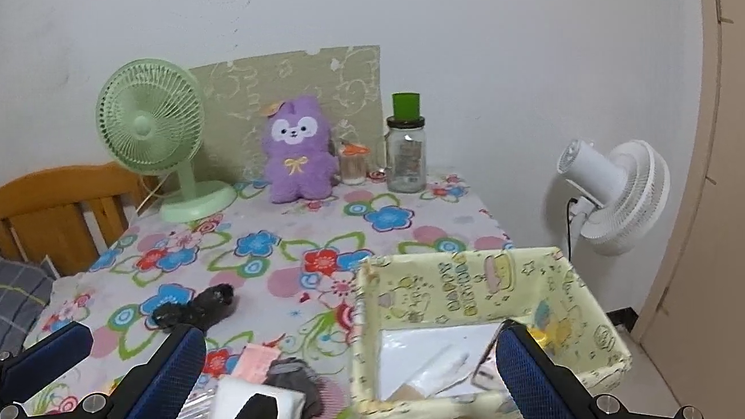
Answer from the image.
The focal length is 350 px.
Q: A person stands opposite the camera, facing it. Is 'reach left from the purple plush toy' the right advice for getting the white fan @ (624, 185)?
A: yes
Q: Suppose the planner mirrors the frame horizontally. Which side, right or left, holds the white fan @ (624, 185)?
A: left
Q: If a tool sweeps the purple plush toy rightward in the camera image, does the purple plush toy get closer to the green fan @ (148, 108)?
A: no
